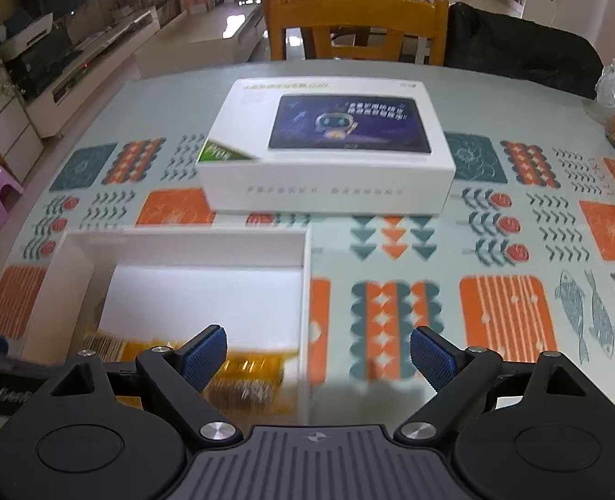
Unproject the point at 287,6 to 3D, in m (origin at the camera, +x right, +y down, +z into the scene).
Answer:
(-0.050, -0.546, 0.629)

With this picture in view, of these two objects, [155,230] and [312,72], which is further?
[312,72]

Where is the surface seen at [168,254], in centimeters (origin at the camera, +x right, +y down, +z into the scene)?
(-13.0, 0.4, 30.2)

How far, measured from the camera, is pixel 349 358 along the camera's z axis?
0.274 metres

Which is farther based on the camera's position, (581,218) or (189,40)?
(189,40)

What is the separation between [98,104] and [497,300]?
2848 mm

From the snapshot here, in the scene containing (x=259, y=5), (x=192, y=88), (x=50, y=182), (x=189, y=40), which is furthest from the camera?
(x=259, y=5)

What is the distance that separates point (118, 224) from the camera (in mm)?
373

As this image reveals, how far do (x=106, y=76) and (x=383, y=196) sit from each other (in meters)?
2.979

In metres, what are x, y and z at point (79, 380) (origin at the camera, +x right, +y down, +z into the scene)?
(-0.059, 0.033, 0.069)

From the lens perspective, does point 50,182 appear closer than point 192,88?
Yes

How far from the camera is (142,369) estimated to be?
3.13 inches

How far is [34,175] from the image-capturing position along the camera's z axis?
171.9cm

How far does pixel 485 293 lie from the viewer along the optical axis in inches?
11.70

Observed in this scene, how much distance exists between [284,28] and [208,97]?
312 mm

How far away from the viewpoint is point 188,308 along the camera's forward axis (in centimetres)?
29.6

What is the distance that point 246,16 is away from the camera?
1.985m

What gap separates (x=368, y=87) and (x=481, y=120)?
21.2 centimetres

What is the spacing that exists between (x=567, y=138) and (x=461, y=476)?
62.4cm

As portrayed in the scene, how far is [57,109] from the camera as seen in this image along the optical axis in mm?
1803

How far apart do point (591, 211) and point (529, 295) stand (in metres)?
0.201

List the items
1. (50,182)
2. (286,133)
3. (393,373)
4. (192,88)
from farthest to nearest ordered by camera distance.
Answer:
1. (192,88)
2. (50,182)
3. (286,133)
4. (393,373)

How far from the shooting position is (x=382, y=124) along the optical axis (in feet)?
1.107
